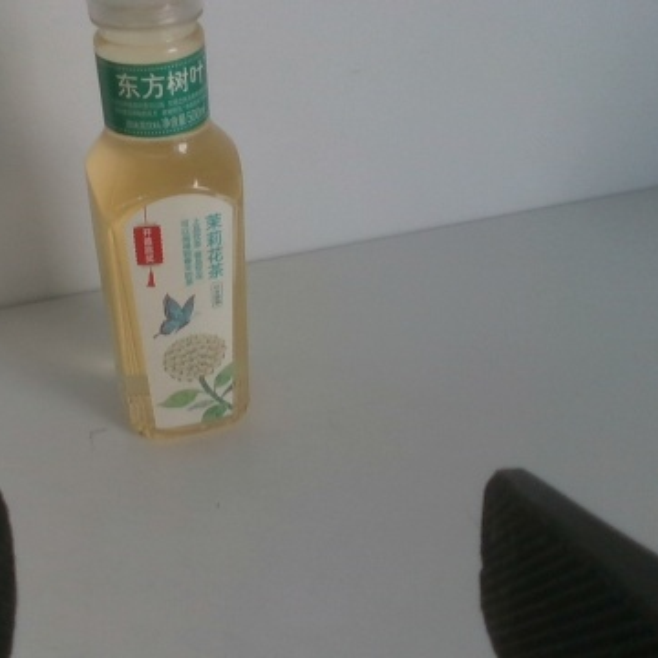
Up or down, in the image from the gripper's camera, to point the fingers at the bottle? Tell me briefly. I'd say up.
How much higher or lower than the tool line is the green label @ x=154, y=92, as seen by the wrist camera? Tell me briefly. 4.5 cm up in the wrist view.
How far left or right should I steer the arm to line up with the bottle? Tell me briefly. Roughly 2.8 cm left for the bottle.
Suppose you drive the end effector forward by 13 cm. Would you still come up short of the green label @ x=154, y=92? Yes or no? yes
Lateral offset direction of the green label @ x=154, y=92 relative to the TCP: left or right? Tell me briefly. For the green label @ x=154, y=92, it's left.
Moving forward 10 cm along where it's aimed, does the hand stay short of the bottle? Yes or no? yes
